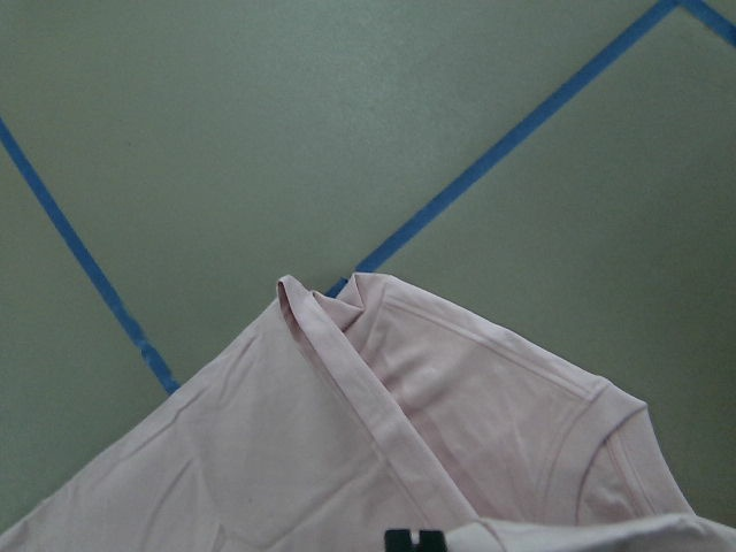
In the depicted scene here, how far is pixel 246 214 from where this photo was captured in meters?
0.347

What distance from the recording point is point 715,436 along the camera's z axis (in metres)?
0.271

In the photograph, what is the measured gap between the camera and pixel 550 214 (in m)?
0.309

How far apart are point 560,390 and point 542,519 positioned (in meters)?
0.067

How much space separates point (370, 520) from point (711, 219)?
0.823 ft

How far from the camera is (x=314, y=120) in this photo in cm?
34.8

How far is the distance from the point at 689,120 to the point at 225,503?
0.349 m

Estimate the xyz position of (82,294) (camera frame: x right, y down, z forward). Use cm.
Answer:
(-19.6, 1.4, 36.3)

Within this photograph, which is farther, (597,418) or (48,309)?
(48,309)

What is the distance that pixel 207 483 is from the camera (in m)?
0.318

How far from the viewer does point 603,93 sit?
318 mm

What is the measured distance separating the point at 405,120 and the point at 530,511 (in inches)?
9.38

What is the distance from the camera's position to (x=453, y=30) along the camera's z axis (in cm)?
34.5

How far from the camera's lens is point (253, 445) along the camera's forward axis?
12.49 inches

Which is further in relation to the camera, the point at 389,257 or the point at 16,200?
the point at 16,200

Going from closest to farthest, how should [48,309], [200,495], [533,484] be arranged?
[533,484]
[200,495]
[48,309]

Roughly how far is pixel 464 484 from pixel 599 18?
28.9cm

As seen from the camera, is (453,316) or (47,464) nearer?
(453,316)

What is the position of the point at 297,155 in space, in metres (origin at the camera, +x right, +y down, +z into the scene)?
(-0.047, -0.077, 0.345)

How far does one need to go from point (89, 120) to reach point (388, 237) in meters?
0.247

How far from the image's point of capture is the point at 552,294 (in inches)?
11.83

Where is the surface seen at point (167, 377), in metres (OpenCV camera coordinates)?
(-0.129, 0.066, 0.338)

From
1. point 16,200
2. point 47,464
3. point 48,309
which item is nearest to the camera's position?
point 47,464
